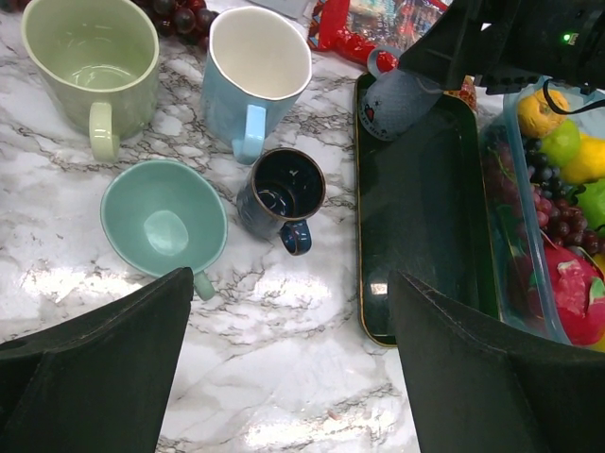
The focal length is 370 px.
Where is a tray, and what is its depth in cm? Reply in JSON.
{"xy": [423, 226], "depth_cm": 43.8}
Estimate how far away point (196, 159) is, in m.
0.360
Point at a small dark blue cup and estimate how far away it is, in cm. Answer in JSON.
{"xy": [282, 192], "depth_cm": 36.6}
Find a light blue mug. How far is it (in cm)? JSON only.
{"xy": [257, 73], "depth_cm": 29.6}
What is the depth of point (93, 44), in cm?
30.1
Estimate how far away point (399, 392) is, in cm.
37.9
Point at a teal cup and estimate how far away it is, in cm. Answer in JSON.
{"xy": [163, 212], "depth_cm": 33.2}
